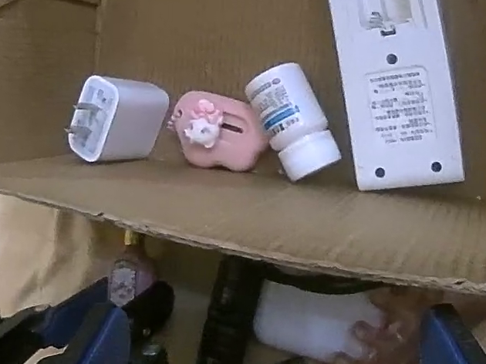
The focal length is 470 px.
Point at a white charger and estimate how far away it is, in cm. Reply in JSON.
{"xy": [116, 120], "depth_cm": 22.1}
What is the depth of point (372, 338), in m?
0.176
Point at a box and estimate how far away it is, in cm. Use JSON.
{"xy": [358, 238], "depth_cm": 13.2}
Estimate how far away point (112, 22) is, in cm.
26.3
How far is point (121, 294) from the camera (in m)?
0.211
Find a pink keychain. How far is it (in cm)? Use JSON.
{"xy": [215, 131], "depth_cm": 21.8}
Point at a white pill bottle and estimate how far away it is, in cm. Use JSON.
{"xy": [293, 123], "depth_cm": 19.3}
